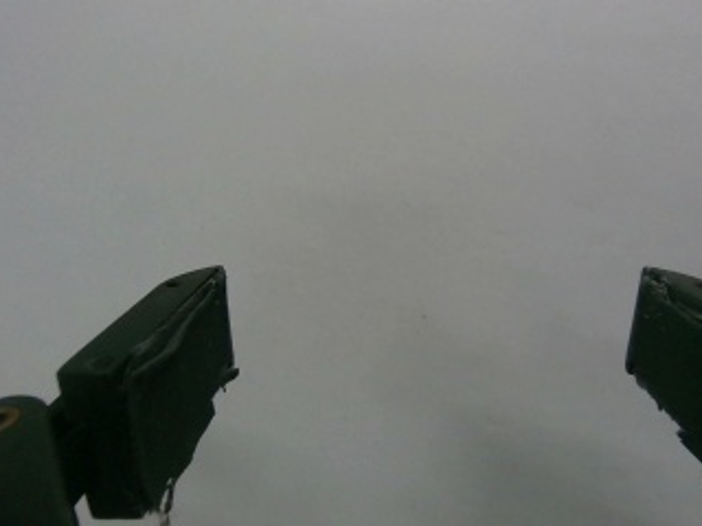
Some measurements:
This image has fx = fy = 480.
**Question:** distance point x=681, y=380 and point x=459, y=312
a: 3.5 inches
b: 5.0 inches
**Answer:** a

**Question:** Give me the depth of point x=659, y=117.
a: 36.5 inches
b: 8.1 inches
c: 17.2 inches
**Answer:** b

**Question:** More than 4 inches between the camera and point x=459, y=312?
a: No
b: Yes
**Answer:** b

